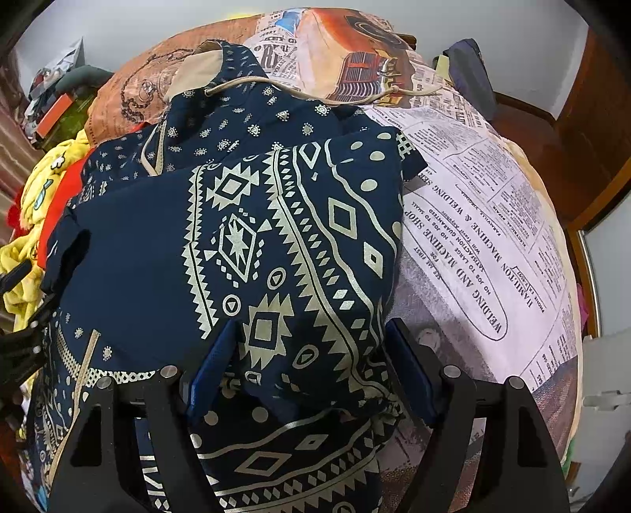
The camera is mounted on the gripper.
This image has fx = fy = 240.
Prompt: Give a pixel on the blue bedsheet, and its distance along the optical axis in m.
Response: I can't see the blue bedsheet here.

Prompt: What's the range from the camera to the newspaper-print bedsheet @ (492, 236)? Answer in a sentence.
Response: The newspaper-print bedsheet @ (492, 236) is at a depth of 0.121 m.

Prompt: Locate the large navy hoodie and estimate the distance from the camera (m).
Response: (275, 236), 0.128 m

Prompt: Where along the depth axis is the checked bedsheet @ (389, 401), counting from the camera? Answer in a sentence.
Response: This photo doesn't show any checked bedsheet.

